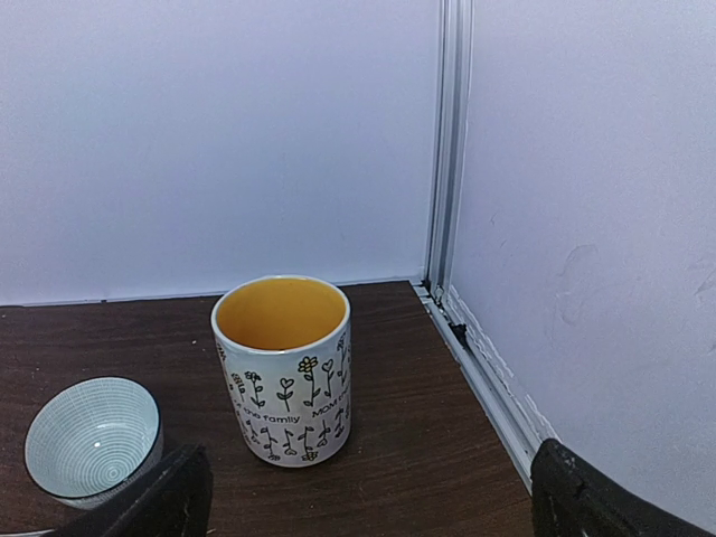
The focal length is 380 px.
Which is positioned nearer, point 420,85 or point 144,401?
point 144,401

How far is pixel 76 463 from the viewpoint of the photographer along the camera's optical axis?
0.664 ft

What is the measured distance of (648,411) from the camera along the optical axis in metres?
0.196

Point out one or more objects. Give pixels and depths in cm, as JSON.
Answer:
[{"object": "flowered mug", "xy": [285, 368], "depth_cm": 20.0}]

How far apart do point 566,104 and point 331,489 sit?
1.135 ft

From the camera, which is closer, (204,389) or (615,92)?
(615,92)

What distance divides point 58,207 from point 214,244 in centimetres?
23.8

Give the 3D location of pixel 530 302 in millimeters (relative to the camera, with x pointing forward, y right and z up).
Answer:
(342, 162, -35)

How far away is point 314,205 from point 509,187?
0.237 metres

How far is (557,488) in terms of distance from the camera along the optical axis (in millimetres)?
75

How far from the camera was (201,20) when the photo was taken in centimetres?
34.9

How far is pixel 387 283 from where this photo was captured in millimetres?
504

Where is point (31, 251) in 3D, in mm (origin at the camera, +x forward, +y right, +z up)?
(412, -490, 22)

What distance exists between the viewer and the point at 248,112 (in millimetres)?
408

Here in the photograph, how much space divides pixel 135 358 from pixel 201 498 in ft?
1.086

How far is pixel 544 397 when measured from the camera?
323 millimetres

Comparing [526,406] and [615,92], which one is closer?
[615,92]

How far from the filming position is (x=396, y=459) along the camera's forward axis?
262mm
